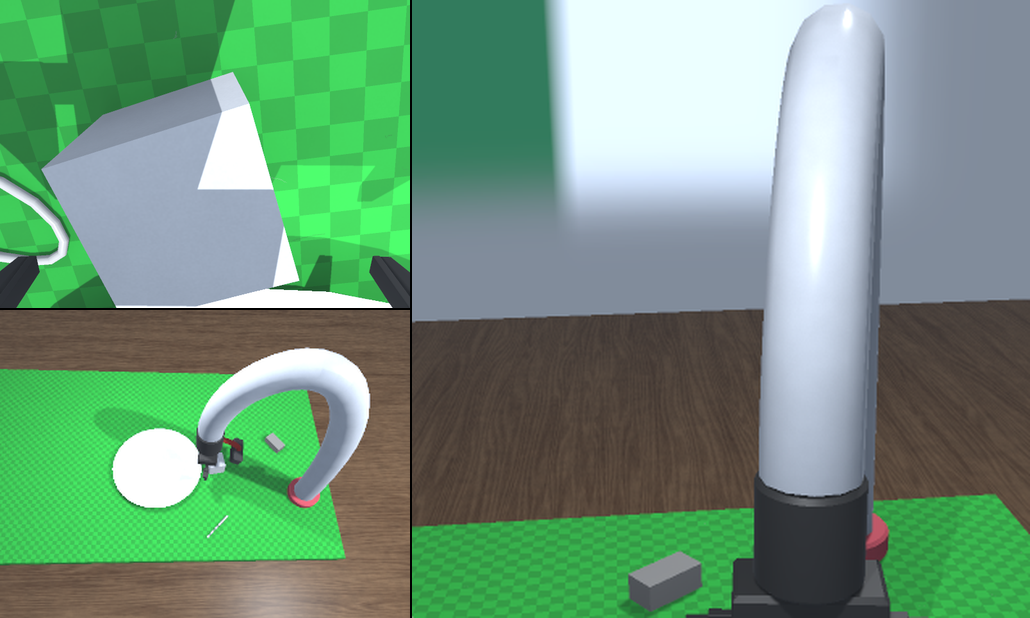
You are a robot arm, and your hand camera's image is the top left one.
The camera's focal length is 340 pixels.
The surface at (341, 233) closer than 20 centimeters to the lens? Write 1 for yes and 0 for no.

1

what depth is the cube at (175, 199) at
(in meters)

0.072 meters or so.

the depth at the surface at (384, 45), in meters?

I'd say 0.103 meters.

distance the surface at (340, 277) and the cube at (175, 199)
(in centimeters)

About 9.4 centimeters apart.

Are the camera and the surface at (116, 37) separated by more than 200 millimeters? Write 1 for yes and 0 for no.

0

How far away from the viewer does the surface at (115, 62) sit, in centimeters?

Maybe 10.5 centimeters.

